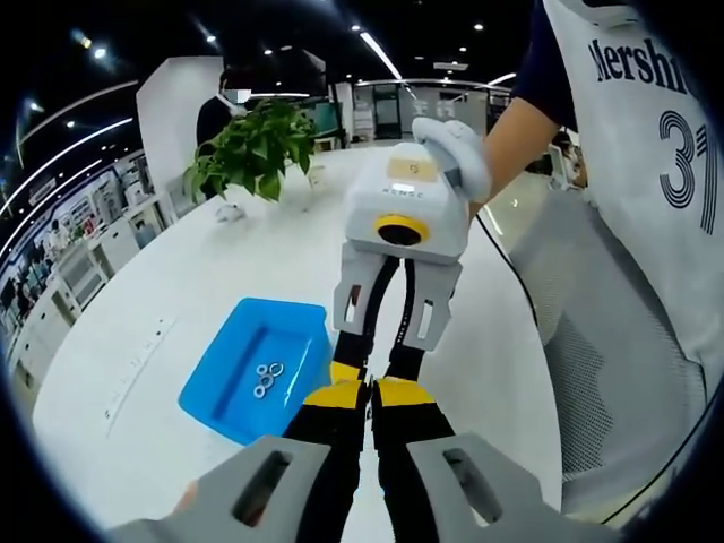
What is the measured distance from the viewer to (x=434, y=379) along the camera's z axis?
22.9 centimetres

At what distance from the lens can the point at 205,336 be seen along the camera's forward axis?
11.64 inches

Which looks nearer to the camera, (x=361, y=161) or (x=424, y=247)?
(x=424, y=247)

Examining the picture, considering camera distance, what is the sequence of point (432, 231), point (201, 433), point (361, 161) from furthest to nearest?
1. point (361, 161)
2. point (201, 433)
3. point (432, 231)

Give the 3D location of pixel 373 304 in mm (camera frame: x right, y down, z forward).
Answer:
(5, 22, 166)

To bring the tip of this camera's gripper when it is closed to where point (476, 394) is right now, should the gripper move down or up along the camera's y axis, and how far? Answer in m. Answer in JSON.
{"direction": "down", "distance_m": 0.067}

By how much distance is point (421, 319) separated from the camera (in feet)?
0.503

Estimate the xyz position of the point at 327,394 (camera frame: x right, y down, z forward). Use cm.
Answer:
(-1.7, 5.2, 9.2)

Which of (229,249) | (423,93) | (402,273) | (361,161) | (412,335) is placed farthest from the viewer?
(423,93)

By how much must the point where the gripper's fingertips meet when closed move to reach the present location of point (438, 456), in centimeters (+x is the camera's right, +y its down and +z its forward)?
(1.6, -1.0, -6.8)

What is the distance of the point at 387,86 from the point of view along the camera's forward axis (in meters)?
4.862

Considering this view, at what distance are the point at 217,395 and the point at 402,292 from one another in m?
0.284

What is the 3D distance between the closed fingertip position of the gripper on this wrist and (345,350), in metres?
0.045

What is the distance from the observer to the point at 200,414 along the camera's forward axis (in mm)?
168

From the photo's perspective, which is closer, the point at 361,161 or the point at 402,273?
the point at 402,273

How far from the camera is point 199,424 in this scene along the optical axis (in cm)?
18.4

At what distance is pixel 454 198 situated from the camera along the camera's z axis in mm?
109

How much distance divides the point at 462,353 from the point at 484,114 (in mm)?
6492

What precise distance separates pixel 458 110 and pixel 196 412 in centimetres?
670.1

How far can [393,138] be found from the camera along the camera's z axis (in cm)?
573.1

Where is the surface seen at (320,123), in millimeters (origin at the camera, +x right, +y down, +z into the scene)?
(-336, -1097, 1489)

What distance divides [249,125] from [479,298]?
65.7 centimetres

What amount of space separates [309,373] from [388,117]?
6.761 meters

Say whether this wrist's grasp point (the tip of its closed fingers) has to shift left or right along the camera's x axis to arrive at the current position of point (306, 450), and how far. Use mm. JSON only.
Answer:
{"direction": "left", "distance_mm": 20}

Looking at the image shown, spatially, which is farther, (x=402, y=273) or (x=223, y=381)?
(x=402, y=273)

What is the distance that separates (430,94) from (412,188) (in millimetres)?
6665

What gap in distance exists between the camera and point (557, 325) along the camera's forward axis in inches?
10.20
